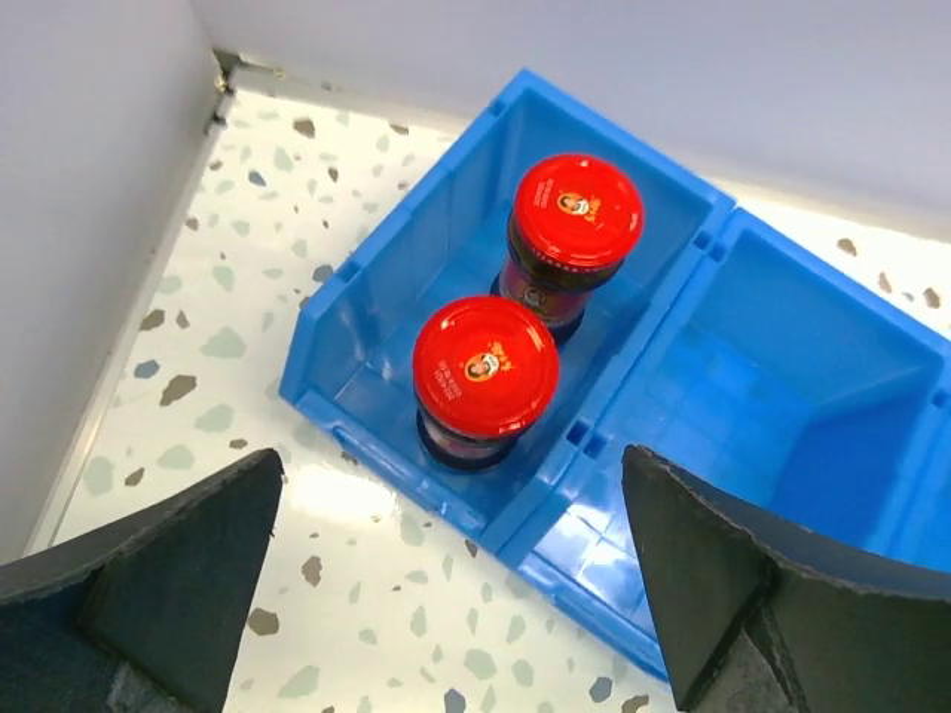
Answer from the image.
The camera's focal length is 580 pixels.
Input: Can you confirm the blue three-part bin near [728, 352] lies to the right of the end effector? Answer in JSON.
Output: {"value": true}
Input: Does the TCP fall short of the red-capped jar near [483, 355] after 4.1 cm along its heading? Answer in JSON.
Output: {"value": true}
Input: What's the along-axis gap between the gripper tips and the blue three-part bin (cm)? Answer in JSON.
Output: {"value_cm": 20.4}
